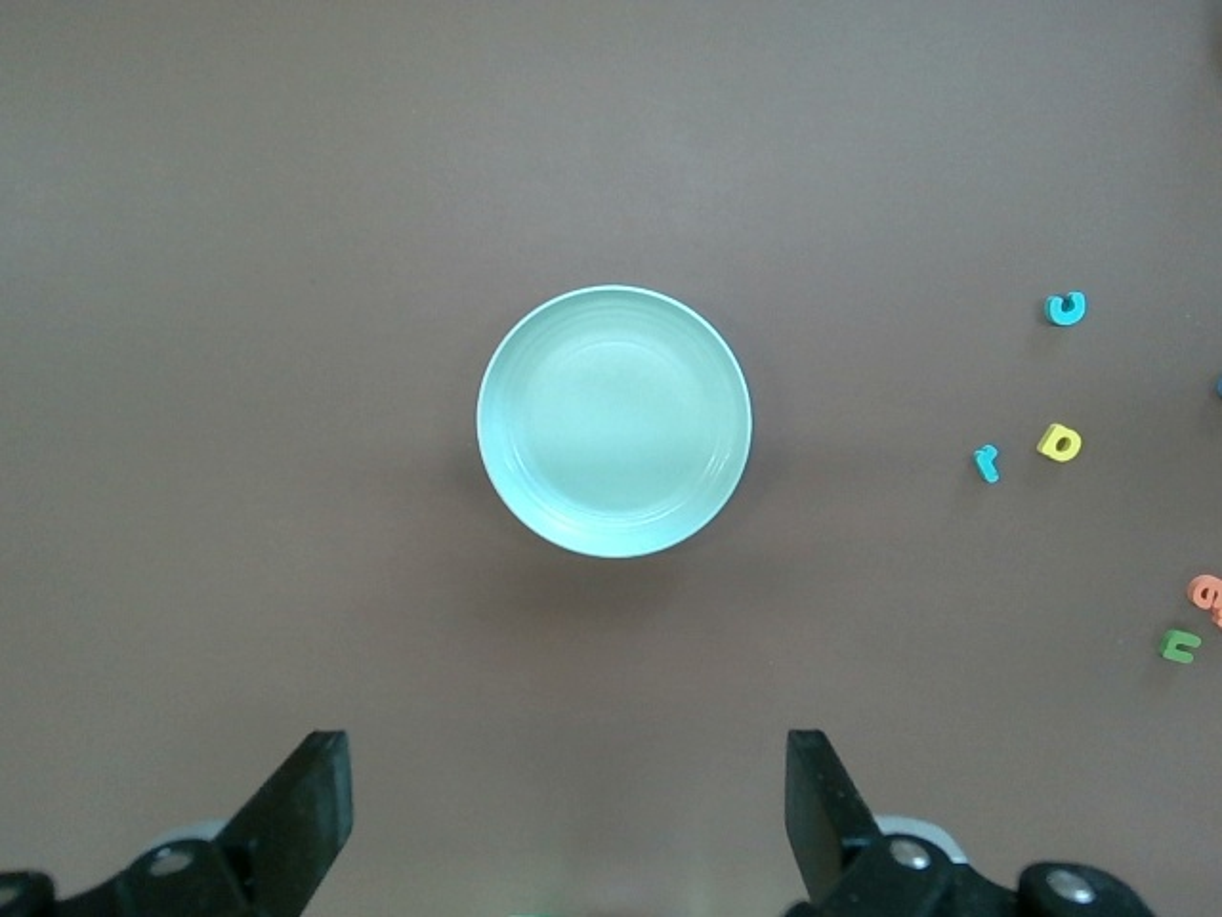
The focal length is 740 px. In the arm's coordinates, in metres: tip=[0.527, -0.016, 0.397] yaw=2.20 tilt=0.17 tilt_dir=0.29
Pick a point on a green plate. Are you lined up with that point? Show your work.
Green plate: pixel (611, 419)
Where the gripper would land: (633, 416)
Error right in the image ≈ -0.016 m
Error up in the image ≈ -0.002 m
Image right, in the arm's axes = (cos(yaw), sin(yaw)) = (cos(2.20), sin(2.20)) = (-0.589, 0.808)
Image up, in the arm's axes = (-sin(yaw), cos(yaw)) = (-0.808, -0.589)
Move = error right × image right + error up × image up = -0.016 × (-0.589, 0.808) + (-0.002) × (-0.808, -0.589) = (0.011, -0.012) m
Goal = tip + move = (0.527, -0.016) + (0.011, -0.012) = (0.538, -0.028) m
Length of the move = √(0.011² + (-0.012)²) = 0.016 m
Lined up (within 0.02 m)? 0.016 < 0.02, so yes
